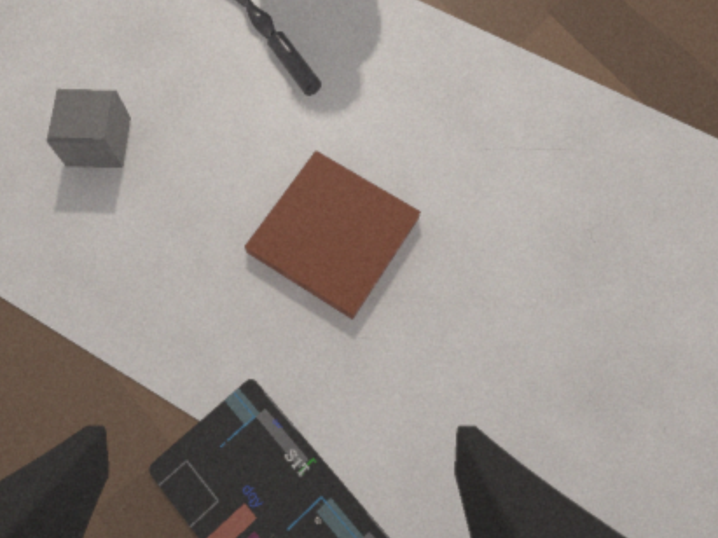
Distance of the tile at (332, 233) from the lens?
Depth: 29.7cm.

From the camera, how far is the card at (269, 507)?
About 27.0cm from the camera.

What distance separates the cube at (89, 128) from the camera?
28.8cm.

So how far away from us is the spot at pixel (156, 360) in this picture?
The depth is 28.6cm.

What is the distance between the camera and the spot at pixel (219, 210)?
It's about 30.8cm away.

